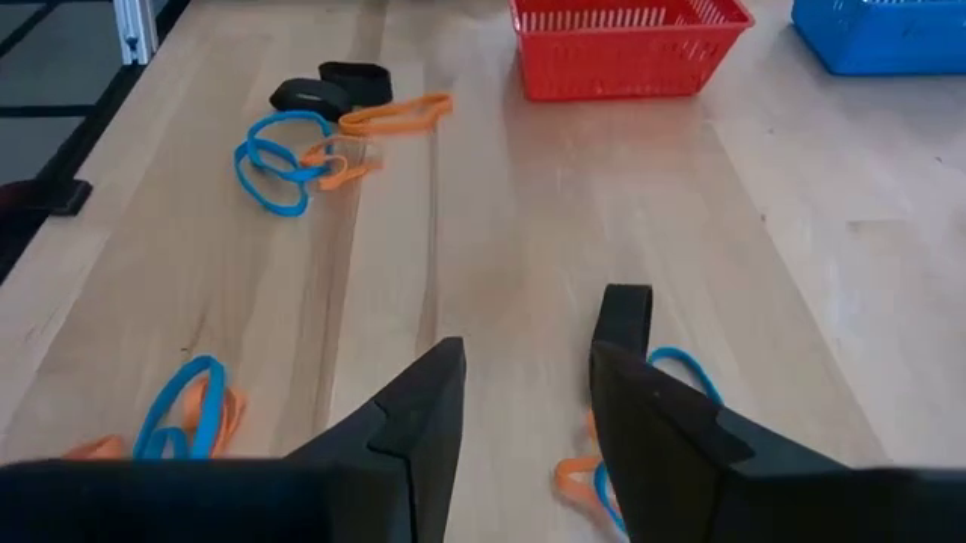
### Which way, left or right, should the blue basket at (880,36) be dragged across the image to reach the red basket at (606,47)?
left

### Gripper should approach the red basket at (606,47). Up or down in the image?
up

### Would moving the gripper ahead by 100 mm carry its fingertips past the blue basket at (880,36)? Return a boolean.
false

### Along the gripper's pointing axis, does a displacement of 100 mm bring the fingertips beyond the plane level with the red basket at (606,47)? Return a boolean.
false

